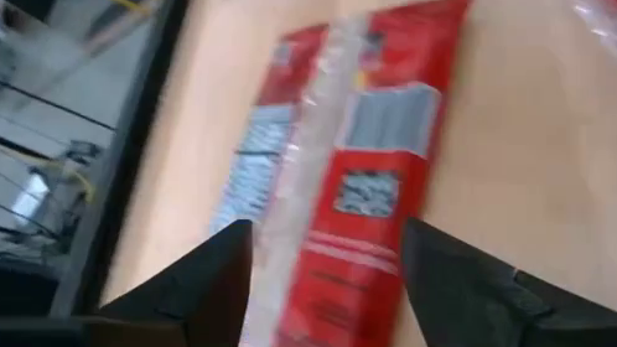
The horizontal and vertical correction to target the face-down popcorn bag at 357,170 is 1.5 centimeters right and 0.3 centimeters up.
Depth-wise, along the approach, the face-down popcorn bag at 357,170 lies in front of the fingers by 5.2 centimeters.
